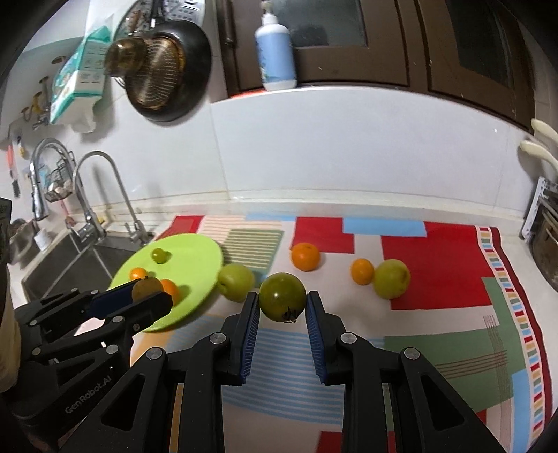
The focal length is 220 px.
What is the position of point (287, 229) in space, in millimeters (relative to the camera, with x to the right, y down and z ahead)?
(9, -18, 387)

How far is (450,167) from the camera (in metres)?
0.286

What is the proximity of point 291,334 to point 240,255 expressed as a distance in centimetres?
16.9

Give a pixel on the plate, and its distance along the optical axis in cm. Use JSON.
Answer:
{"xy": [195, 251], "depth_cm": 35.7}

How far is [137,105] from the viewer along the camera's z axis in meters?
0.300

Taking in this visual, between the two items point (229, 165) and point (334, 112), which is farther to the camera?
point (229, 165)

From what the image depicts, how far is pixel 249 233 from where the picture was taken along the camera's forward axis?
1.303 ft

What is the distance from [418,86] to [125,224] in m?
0.677

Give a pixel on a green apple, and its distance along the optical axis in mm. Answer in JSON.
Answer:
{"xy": [236, 281], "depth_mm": 251}

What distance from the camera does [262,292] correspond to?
0.384 ft

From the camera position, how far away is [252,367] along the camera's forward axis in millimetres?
197

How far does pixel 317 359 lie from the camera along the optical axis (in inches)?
3.05

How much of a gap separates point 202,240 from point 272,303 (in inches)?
11.59

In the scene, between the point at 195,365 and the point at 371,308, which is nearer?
the point at 195,365

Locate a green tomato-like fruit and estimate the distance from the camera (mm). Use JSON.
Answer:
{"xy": [281, 300], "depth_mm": 108}

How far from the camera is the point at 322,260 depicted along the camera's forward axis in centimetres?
32.0

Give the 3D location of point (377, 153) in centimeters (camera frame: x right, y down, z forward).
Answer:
(16.1, -14.6, 31.9)

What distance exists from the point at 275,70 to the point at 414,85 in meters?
0.261

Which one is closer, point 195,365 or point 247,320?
point 195,365

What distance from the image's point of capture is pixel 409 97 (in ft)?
0.794
